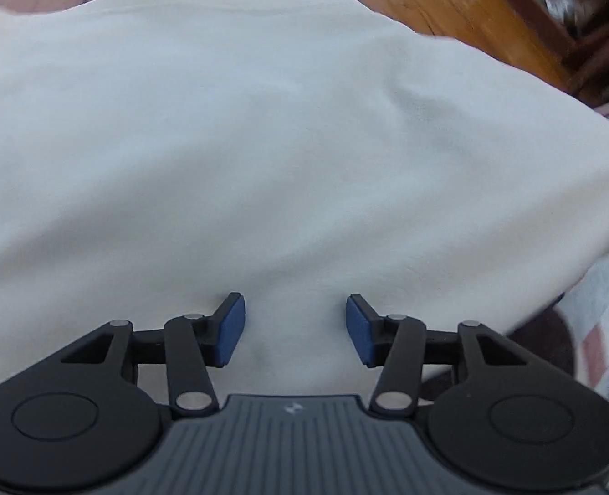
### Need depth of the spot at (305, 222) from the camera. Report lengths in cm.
about 15.2 cm

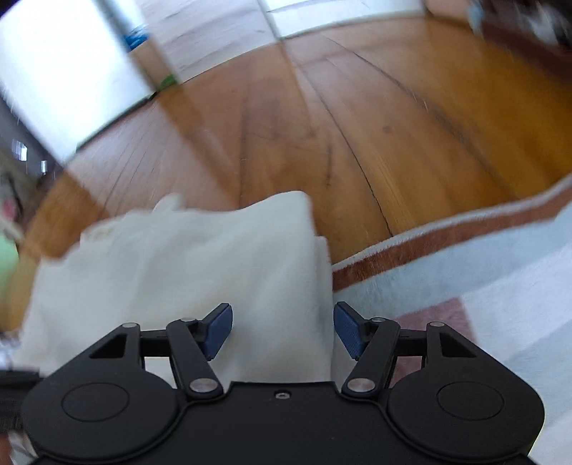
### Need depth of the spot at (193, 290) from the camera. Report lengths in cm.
about 17.5 cm

